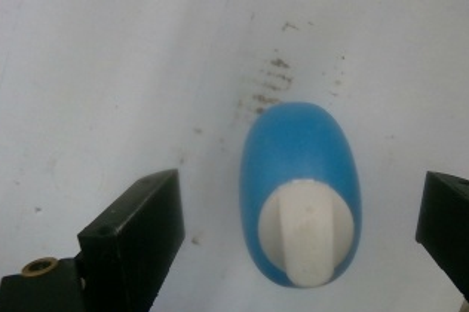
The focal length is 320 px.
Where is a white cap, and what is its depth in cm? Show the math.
Location: (306, 219)
Edge pixels: (271, 194), (339, 262)
Size in the image = sqrt((339 - 271)^2 + (262 - 194)^2) = 96 px
Physical size: about 3.2 cm
Distance from the camera = focal length * physical size / size in the image = 320 * 3.2 / 96 = 10.7 cm
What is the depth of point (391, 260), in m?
0.301
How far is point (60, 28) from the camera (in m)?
0.292
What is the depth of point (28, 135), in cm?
30.1
